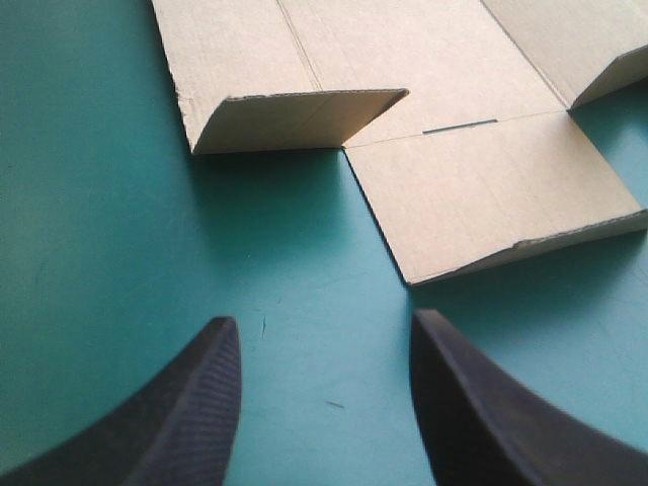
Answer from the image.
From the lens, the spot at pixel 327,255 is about 27.6 centimetres away.
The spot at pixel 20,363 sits 22.3 centimetres from the camera.
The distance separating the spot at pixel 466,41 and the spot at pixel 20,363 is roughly 36.9 centimetres.
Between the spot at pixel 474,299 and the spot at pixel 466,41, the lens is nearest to the spot at pixel 474,299.
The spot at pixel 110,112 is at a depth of 30.6 centimetres.
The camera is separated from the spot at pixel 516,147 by 34.5 centimetres.
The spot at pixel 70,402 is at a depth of 21.8 centimetres.
